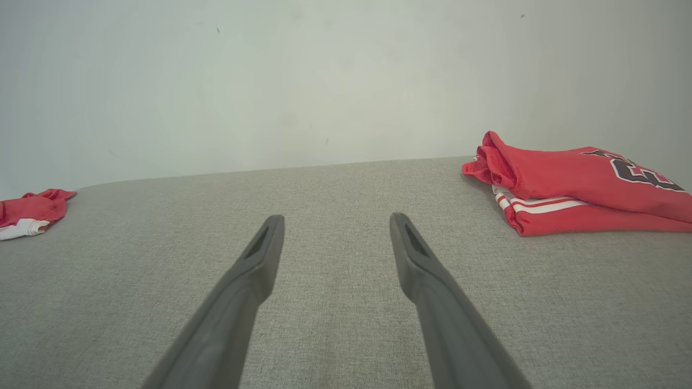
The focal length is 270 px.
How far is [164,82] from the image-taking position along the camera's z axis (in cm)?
58.4

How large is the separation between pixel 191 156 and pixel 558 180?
2.419 ft

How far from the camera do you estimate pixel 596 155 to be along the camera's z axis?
30.1 centimetres

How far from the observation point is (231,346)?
6.3cm

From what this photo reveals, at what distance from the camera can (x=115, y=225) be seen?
1.152 ft

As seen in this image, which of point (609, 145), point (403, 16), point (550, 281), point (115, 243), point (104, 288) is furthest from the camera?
point (609, 145)

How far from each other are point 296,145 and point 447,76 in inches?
13.74

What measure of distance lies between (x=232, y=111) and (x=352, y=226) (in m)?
0.477

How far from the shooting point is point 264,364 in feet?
0.581

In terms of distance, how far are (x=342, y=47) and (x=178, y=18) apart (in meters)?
0.340

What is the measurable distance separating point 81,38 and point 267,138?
0.464 meters

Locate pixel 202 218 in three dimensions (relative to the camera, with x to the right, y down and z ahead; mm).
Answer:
(-184, 6, 337)

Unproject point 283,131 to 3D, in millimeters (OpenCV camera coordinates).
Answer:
(-144, -189, 609)

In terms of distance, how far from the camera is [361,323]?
194mm

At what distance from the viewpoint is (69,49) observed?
1.864 feet

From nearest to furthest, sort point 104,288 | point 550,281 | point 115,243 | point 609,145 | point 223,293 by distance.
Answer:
point 223,293, point 550,281, point 104,288, point 115,243, point 609,145

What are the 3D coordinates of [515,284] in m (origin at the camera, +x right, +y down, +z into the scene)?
(0.133, 0.056, 0.203)

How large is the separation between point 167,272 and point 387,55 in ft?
1.684

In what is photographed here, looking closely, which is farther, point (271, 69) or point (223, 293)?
point (271, 69)

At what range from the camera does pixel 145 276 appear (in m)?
0.261

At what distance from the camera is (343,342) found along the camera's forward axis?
7.24 inches

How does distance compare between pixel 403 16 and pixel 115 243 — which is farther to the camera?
pixel 403 16

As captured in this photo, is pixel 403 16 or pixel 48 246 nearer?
pixel 48 246
